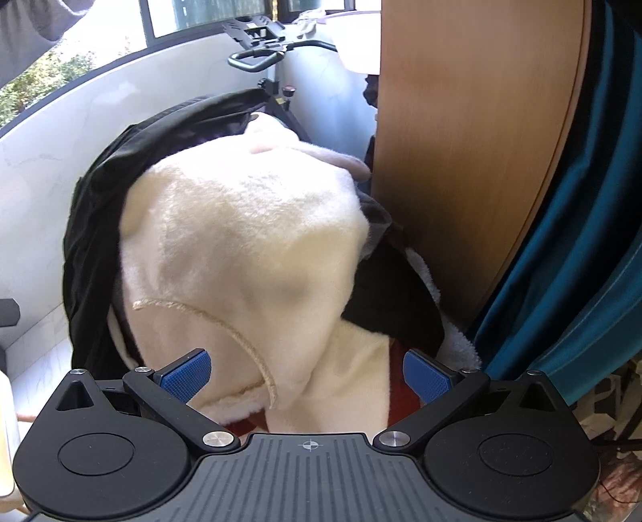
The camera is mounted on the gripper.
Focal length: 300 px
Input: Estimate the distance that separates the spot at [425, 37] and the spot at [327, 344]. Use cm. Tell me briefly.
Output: Estimated: 44.4 cm.
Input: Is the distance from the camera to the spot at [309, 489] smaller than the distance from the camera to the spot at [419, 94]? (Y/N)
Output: Y
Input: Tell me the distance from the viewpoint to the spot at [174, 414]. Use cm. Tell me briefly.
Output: Looks like 6.5 cm.
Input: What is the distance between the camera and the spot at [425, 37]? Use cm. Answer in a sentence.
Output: The camera is 28.7 cm from the spot at [425, 37].
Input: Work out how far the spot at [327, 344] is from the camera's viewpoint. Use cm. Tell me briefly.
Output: 37.3 cm.
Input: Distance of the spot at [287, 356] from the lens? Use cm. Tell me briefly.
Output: Close to 34.2 cm.
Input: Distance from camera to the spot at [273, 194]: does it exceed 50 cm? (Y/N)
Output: N
